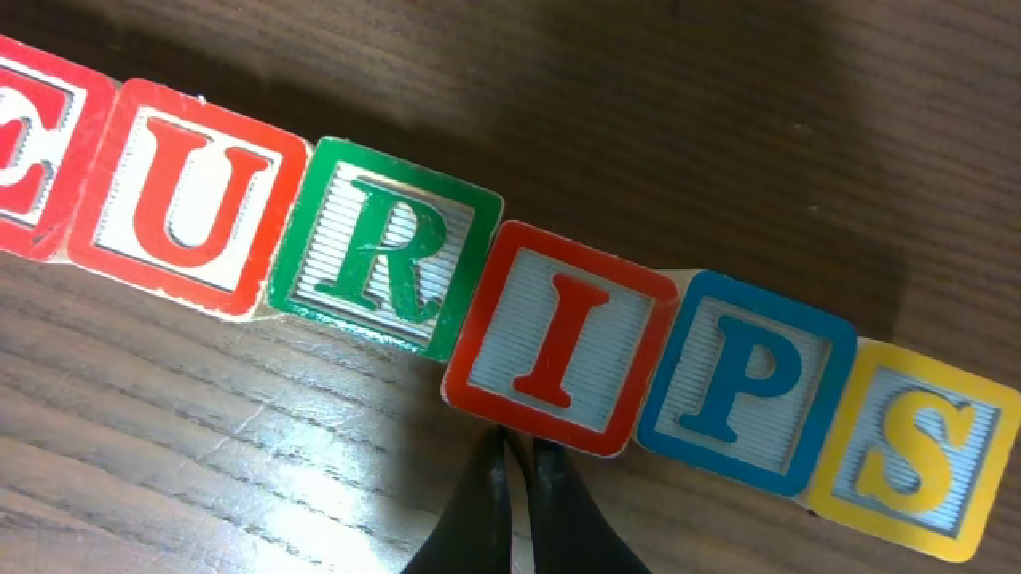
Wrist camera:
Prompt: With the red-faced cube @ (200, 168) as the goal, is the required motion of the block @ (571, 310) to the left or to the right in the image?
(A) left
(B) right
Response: A

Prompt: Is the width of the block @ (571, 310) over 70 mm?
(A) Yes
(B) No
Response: B

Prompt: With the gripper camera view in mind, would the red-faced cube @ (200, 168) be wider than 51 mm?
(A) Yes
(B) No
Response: B

